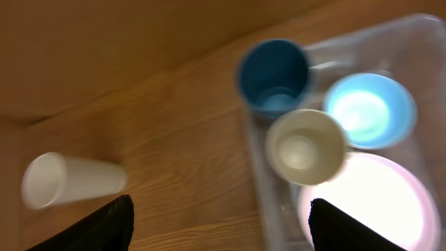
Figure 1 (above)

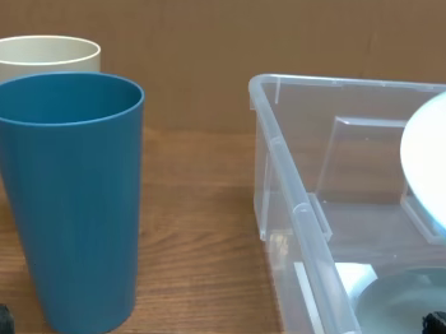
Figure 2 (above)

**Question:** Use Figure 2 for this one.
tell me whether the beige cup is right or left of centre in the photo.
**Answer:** left

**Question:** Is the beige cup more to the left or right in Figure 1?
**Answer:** left

